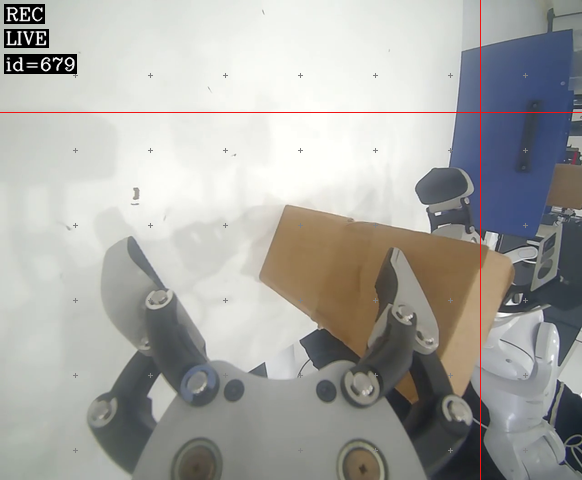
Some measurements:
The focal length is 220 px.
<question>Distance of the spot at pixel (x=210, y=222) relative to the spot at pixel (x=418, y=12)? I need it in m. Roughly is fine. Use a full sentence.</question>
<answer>The straight-line distance between the spot at pixel (x=418, y=12) and the spot at pixel (x=210, y=222) is 0.38 m.</answer>
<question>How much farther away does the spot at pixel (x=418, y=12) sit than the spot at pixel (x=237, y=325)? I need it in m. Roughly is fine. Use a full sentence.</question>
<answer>Depth-wise, the spot at pixel (x=418, y=12) exceeds the spot at pixel (x=237, y=325) by 0.04 m.</answer>
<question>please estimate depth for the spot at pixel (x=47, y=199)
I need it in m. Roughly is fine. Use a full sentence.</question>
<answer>As far as I can tell, the spot at pixel (x=47, y=199) is 0.12 m from the camera.</answer>
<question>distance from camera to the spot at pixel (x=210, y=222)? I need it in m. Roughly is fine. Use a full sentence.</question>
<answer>As far as I can tell, the spot at pixel (x=210, y=222) is 0.18 m from the camera.</answer>
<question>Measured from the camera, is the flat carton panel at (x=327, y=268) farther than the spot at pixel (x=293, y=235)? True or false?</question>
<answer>false</answer>
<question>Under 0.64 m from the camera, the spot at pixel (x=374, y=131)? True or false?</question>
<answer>true</answer>
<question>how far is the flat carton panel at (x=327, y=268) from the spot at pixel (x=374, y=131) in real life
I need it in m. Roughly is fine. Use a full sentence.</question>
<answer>The distance separating the spot at pixel (x=374, y=131) and the flat carton panel at (x=327, y=268) is roughly 0.20 m.</answer>
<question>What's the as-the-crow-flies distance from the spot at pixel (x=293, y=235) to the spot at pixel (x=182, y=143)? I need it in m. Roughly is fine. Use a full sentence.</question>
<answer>The spot at pixel (x=293, y=235) and the spot at pixel (x=182, y=143) sit about 0.11 m from each other.</answer>
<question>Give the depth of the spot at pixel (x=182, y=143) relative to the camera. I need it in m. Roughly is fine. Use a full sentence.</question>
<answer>The range from the camera to the spot at pixel (x=182, y=143) is 0.15 m.</answer>
